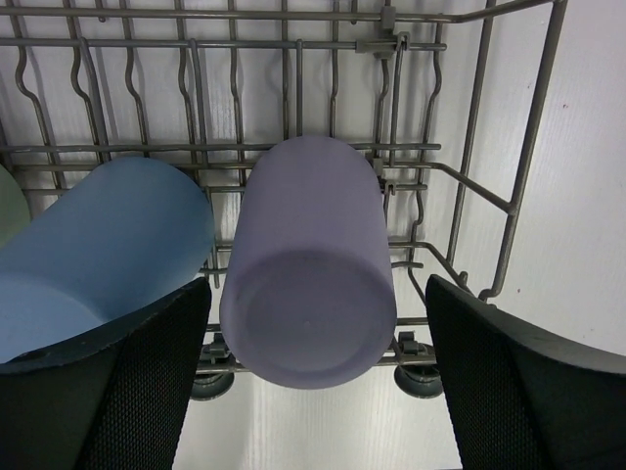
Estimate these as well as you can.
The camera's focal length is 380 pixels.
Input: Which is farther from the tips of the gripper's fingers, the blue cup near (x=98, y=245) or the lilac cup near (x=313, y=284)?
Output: The blue cup
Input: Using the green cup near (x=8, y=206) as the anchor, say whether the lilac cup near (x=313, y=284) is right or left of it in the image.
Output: Right
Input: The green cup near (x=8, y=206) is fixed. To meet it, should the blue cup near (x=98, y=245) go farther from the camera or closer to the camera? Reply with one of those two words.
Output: Farther
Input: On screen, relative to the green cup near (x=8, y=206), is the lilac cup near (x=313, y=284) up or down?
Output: Down
